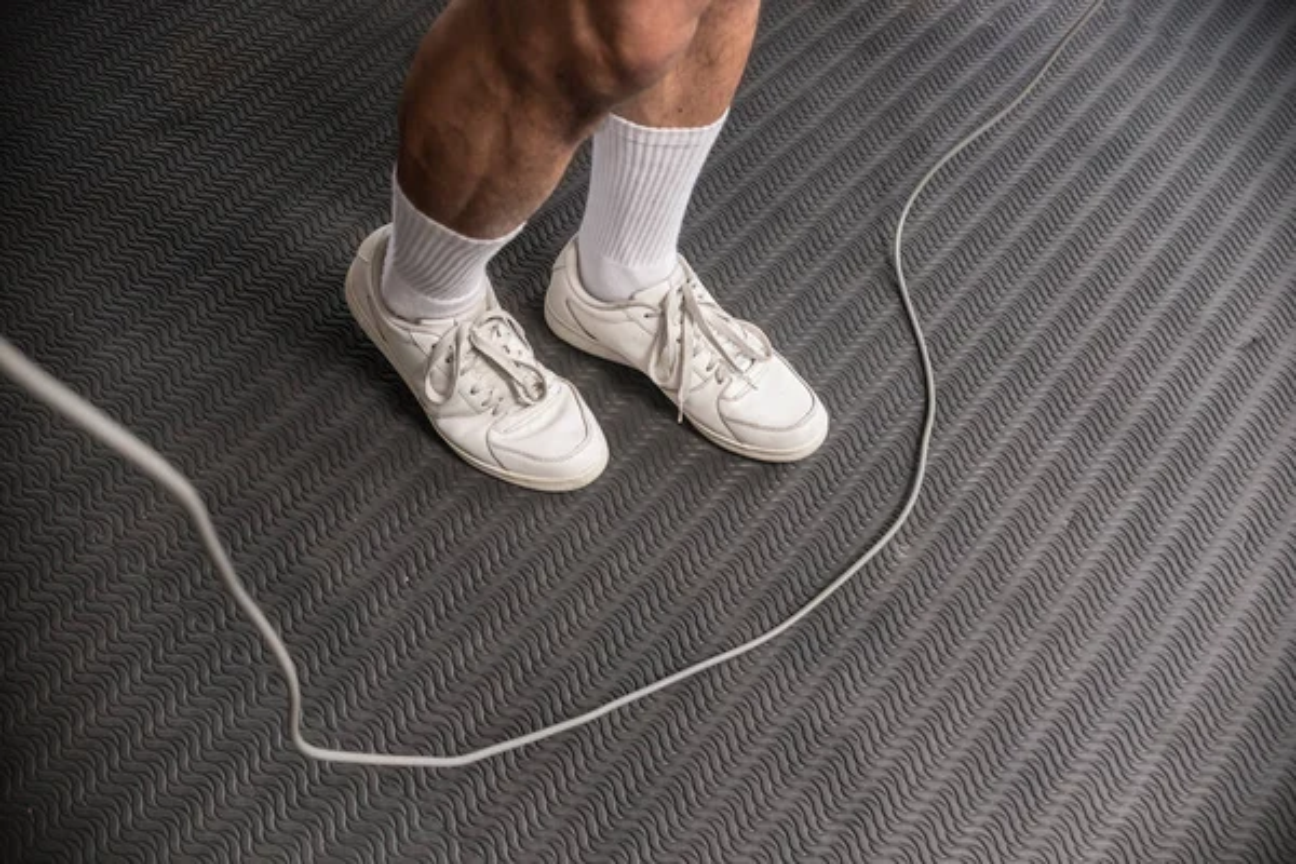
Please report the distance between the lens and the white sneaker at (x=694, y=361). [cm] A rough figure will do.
It's about 150 cm away.
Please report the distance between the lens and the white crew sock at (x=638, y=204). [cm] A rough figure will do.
It's about 138 cm away.
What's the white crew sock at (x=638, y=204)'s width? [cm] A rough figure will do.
My estimate is 8 cm.
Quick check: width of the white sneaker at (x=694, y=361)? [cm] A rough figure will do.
Looks like 9 cm.
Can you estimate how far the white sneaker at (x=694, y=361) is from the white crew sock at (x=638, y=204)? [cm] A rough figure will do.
I'd say 18 cm.
